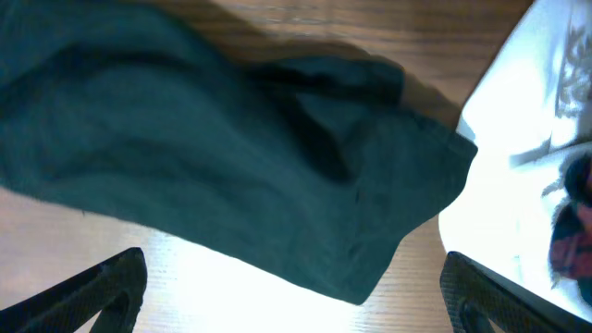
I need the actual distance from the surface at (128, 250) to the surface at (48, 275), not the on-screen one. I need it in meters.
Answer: 0.208 meters.
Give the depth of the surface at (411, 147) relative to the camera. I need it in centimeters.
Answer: 15.7 centimeters.
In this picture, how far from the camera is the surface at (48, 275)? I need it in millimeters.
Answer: 229 millimeters.
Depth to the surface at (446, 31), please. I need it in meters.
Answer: 0.166 meters.
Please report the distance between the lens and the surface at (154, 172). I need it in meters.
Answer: 0.170 meters.
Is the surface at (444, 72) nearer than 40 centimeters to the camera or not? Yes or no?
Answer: Yes.
